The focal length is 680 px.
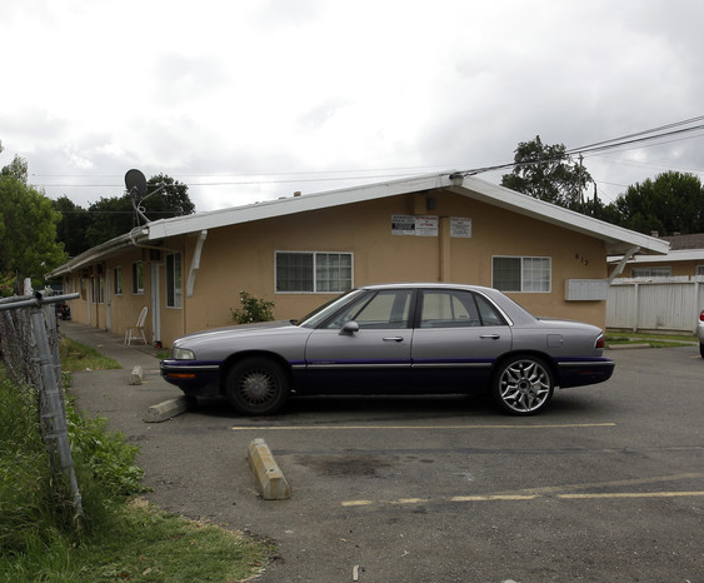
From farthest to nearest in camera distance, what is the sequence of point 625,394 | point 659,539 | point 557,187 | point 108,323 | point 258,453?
point 557,187
point 108,323
point 625,394
point 258,453
point 659,539

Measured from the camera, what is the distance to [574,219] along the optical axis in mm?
15986

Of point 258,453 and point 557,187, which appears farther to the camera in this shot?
point 557,187

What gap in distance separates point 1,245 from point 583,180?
156 feet

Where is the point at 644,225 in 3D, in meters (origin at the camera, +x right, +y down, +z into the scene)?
(23.34, -5.24, 53.96)

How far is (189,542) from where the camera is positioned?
3982 millimetres

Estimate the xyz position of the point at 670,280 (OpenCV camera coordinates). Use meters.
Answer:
(9.83, -0.33, 20.90)

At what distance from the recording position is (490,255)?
53.3 feet

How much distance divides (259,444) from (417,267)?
10280mm

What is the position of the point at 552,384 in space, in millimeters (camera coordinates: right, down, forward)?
(2288, 1064, 7779)

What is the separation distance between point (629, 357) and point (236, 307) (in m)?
8.30

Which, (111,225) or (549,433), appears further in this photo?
(111,225)

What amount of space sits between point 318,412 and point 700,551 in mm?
4680

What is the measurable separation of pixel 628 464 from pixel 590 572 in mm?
2370

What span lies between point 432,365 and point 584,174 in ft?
168

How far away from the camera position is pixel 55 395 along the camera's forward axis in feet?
12.0

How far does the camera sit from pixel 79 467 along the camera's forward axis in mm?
4037

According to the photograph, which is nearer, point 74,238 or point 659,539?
point 659,539

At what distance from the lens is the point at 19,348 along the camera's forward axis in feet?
15.7

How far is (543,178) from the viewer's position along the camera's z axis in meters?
56.0

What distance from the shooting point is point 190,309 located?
1341 cm

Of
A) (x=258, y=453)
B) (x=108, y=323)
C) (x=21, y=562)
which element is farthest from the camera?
(x=108, y=323)

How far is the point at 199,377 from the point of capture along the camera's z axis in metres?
7.49
